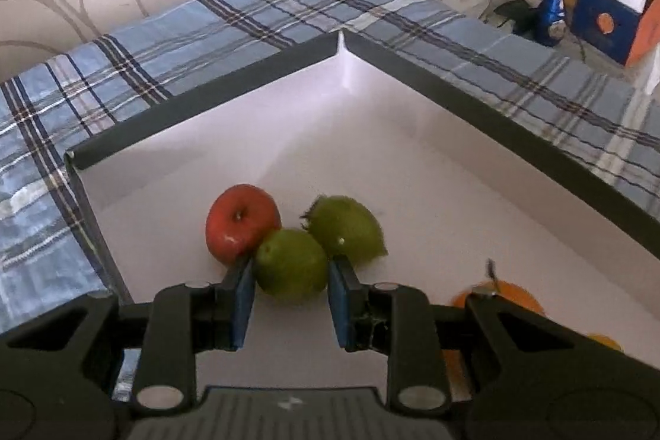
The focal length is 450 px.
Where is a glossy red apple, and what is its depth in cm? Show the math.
Position in the image: (243, 222)
Opposite edges: (208, 250), (268, 194)
Size in pixels = sqrt((268 - 208)^2 + (250 - 194)^2) = 82 px
Physical size: about 3.1 cm
Distance from the camera = focal length * physical size / size in pixels = 450 * 3.1 / 82 = 17.0 cm
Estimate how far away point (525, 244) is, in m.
0.182
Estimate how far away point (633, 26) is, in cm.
89.7
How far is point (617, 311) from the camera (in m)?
0.149
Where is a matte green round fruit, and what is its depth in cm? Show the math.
Position in the image: (291, 264)
Opposite edges: (290, 228), (290, 302)
Size in pixels = 302 - 228 = 74 px
Physical size: about 2.5 cm
Distance from the camera = focal length * physical size / size in pixels = 450 * 2.5 / 74 = 15.2 cm
